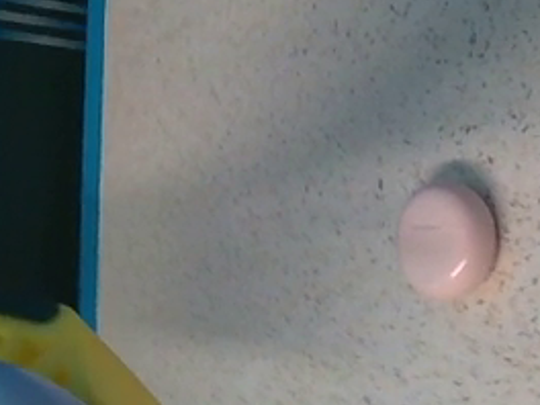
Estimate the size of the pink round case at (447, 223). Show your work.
Actual size ≈ 5.0 cm
Opposite edges: (447, 178), (447, 299)
Size in the image = 299 - 178 = 121 px
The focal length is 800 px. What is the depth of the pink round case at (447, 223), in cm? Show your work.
Depth = focal length · actual size / size in the image = 800 · 5.0 / 121 = 33.1 cm
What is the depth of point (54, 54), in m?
0.786
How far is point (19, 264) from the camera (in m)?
0.747
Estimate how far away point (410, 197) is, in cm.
37.5
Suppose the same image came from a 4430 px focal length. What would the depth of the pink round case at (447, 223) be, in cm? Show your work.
Depth = focal length · actual size / size in the image = 4430 · 5.0 / 121 = 183.1 cm
